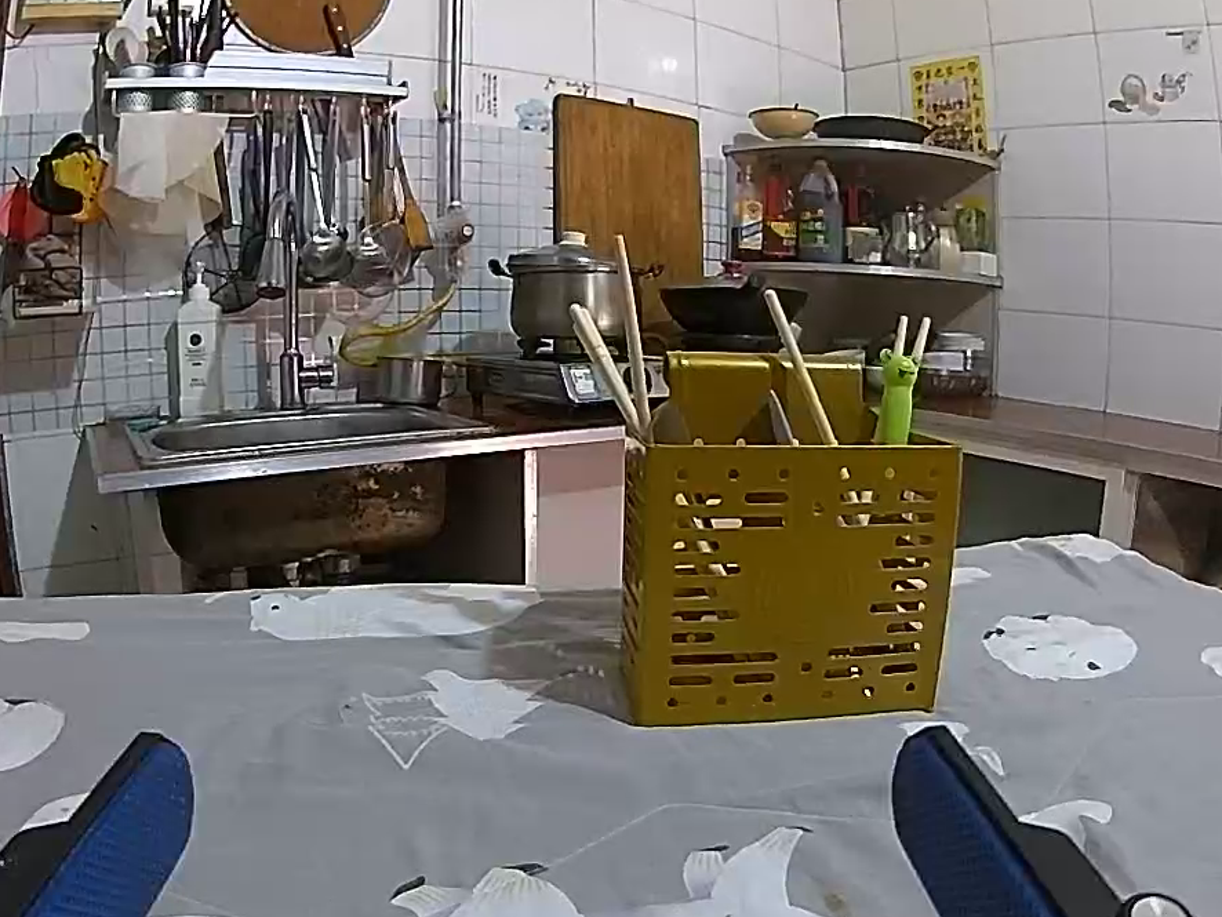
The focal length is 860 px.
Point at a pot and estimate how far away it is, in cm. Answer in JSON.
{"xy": [556, 273], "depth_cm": 147.0}
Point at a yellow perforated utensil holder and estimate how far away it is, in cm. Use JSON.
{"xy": [786, 578], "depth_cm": 36.5}
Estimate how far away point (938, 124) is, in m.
2.044
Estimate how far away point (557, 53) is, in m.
1.784
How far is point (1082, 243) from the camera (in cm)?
175.0
